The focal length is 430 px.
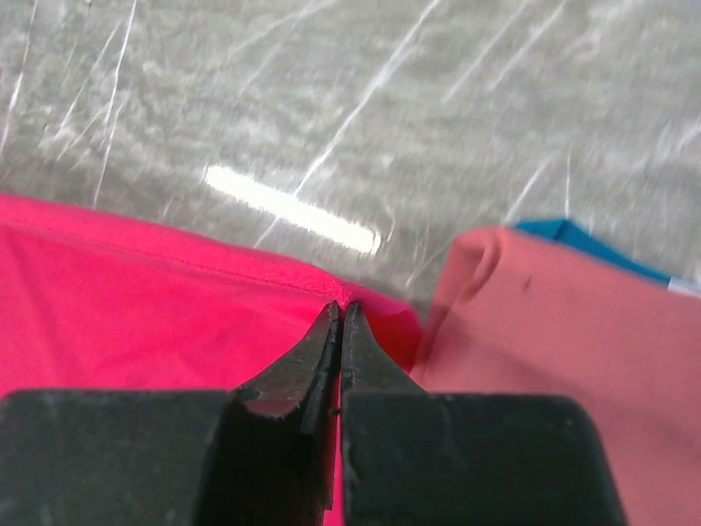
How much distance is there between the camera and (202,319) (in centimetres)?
28.1

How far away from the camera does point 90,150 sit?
32.4 centimetres

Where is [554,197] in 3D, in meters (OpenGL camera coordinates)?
(0.107, 0.035, -0.236)

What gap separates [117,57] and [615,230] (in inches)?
14.15

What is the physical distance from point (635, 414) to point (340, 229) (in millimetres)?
177

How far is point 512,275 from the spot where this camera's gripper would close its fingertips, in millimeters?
83

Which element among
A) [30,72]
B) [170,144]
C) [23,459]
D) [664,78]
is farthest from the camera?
[30,72]

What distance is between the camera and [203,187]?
0.968 ft

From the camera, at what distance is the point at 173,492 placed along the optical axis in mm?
29

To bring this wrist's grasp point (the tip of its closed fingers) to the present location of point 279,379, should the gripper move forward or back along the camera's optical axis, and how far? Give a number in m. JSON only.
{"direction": "back", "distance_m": 0.066}

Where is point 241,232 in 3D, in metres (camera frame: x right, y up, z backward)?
(-0.078, 0.018, -0.285)

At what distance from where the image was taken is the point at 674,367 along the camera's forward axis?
178mm

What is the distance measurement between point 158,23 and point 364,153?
0.192 m

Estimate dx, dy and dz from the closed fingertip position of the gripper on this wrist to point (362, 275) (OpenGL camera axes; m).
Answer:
(0.007, 0.010, -0.113)

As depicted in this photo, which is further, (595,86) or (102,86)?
(102,86)

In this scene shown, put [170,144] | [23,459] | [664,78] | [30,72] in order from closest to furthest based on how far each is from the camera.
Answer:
1. [23,459]
2. [664,78]
3. [170,144]
4. [30,72]

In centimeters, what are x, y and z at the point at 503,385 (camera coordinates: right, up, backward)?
(6.4, -5.5, -19.1)

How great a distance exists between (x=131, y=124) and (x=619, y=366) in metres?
0.340

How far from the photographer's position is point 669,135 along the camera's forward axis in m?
0.223

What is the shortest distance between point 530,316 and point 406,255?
8.7 centimetres

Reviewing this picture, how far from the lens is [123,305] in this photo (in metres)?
0.302

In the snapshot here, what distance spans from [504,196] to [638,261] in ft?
0.250

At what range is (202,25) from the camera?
303 mm

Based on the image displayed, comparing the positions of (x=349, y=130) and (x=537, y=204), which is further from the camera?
(x=349, y=130)

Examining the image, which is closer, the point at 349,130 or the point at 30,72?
the point at 349,130

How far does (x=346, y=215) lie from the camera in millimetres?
267

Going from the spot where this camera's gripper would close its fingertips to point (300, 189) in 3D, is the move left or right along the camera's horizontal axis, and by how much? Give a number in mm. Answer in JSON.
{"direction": "left", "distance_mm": 32}
